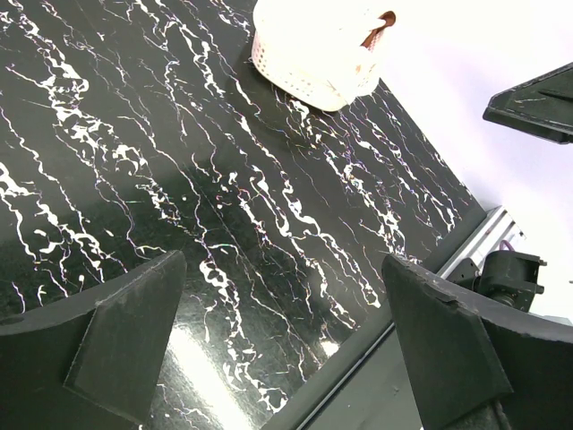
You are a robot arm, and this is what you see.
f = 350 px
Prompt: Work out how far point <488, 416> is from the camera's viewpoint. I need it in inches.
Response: 3.0 in.

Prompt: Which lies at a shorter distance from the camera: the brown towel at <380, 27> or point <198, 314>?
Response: Point <198, 314>.

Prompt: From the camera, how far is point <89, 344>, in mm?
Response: 80 mm.

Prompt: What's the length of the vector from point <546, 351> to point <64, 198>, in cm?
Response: 46.7 cm.

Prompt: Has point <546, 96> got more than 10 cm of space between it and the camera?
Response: Yep.

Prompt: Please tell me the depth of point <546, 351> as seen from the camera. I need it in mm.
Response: 57 mm.

